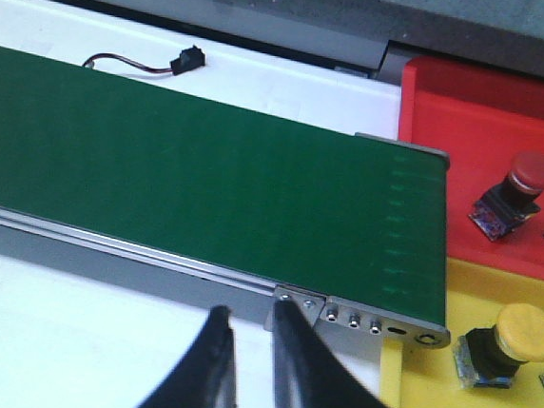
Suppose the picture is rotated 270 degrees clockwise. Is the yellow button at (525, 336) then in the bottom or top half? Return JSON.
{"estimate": "top"}

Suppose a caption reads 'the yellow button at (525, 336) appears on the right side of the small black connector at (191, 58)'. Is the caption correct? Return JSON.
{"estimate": "yes"}

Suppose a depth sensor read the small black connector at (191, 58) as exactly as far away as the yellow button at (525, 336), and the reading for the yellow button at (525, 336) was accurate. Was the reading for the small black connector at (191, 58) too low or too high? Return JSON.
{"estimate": "too low"}

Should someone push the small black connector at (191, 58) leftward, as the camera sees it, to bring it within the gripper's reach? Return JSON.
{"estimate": "no"}

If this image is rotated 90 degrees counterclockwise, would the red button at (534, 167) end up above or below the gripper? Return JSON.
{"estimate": "above"}

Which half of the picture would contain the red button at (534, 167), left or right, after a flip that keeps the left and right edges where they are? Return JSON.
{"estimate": "right"}

